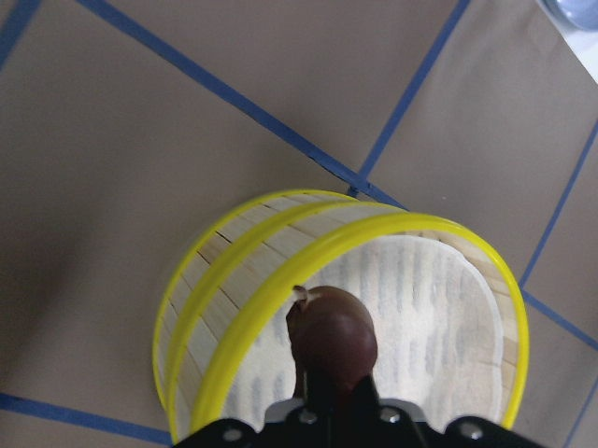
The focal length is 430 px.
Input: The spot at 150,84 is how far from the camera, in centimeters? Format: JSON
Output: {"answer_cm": 27.1}
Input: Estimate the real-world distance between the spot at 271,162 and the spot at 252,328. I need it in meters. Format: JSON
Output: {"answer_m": 0.152}
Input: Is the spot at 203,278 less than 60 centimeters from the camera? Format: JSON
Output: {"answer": true}
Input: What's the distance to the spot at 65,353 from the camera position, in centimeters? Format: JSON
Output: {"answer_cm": 27.6}
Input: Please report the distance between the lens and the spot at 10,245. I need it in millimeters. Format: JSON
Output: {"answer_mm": 253}
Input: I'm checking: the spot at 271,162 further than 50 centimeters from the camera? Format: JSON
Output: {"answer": false}
